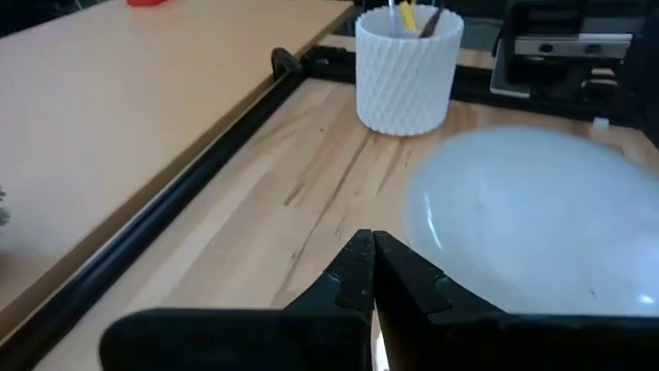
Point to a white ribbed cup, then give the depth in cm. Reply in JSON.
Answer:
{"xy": [408, 70], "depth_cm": 35.2}

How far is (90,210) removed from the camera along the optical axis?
359 mm

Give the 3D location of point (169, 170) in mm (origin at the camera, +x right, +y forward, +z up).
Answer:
(-201, 410, 23)

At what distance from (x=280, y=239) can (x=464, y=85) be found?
0.342 m

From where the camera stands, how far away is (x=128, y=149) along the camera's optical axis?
1.430 ft

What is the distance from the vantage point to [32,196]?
38.0 cm

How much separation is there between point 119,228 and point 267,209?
0.536ft

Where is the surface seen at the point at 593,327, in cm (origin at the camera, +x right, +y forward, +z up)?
(2.6, 3.3, -1.4)

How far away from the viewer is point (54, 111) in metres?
0.521

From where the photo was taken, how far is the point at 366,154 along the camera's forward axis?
1.308 feet

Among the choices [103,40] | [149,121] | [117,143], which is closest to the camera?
[117,143]

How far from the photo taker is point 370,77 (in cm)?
38.0

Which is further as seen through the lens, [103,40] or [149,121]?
[103,40]

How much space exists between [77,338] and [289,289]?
16.5 cm

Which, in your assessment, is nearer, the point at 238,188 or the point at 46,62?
the point at 238,188

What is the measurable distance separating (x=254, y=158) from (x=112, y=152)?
199 millimetres

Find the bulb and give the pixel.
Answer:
(534, 222)

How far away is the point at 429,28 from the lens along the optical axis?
0.377 metres

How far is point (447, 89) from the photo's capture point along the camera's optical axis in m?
0.394
